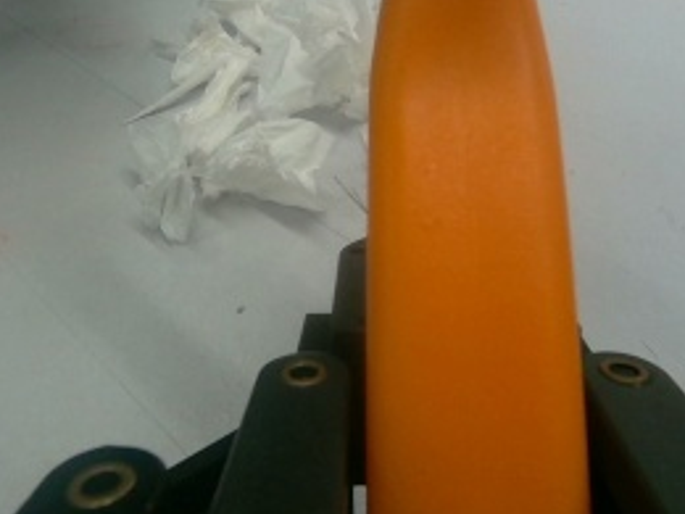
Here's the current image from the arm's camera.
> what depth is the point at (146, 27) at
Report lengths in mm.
333 mm from the camera.
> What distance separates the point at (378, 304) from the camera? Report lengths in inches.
Roughly 2.8 in from the viewpoint.
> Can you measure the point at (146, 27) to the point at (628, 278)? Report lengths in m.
0.289 m or so.
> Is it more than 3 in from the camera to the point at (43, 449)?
yes
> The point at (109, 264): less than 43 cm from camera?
yes
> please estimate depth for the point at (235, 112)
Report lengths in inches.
Depth: 9.9 in.
